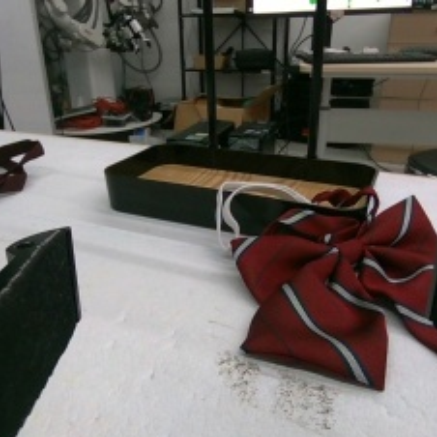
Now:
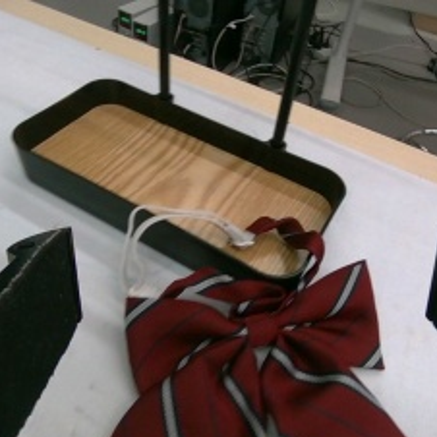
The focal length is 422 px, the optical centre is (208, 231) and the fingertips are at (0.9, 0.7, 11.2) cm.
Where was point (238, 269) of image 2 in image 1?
[315, 214]
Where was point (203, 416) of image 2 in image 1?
[326, 302]
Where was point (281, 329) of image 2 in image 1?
[365, 246]
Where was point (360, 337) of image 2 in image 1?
[429, 251]
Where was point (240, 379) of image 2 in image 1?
[345, 283]
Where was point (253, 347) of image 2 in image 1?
[347, 260]
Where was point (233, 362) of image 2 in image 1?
[334, 272]
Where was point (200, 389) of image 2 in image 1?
[315, 285]
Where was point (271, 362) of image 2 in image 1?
[366, 269]
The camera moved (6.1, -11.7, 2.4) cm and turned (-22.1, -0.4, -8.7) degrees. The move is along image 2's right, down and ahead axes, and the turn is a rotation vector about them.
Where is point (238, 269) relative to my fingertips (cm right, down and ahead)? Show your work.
Match in image 1: (315, 214)
Lens distortion: small
With the camera's turn undone = (315, 214) rotated by (22.1, 0.4, 8.7) degrees = (342, 59)
Shift in y = 59 − 269 = -210 px
Pixels from centre = 59 − 231 = -172 px
Depth = (focal length × move down − pixels from centre × move ahead) ÷ shift = (422 × (-11.7) − (-172) × 2.4) ÷ (-210) = (-4937.4 − (-412.8)) ÷ (-210) = -4524.6 ÷ (-210) = 21.5 cm
Right of the camera = (x − centre x) × depth ÷ focal length = (238 − 208) × 21.5 ÷ 422 = 1.5 cm
Down from the camera = (y − centre y) × depth ÷ focal length = (269 − 231) × 21.5 ÷ 422 = 1.9 cm
From the fingertips = (right, down, depth) − fingertips = (1.5, 1.9, 21.5) − (0.9, 0.7, 11.2) = (0.6, 1.2, 10.3) cm
If I closed now, would that point be between the fingertips? no
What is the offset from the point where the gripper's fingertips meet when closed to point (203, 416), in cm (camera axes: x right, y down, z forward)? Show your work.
Match in image 1: (326, 302)
Lens distortion: small
With the camera's turn undone = (326, 302) rotated by (22.1, 0.4, 8.7) degrees = (330, 155)
Shift in y = 155 − 416 = -261 px
Pixels from centre = 155 − 231 = -76 px
Depth = (focal length × move down − pixels from centre × move ahead) ÷ shift = (422 × (-11.7) − (-76) × 2.4) ÷ (-261) = (-4937.4 − (-182.4)) ÷ (-261) = -4755 ÷ (-261) = 18.2 cm
Right of the camera = (x − centre x) × depth ÷ focal length = (203 − 208) × 18.2 ÷ 422 = -0.2 cm
Down from the camera = (y − centre y) × depth ÷ focal length = (416 − 231) × 18.2 ÷ 422 = 8.0 cm
From the fingertips = (right, down, depth) − fingertips = (-0.2, 8.0, 18.2) − (0.9, 0.7, 11.2) = (-1.1, 7.3, 7.0) cm
If I closed now, would that point be between the fingertips? no
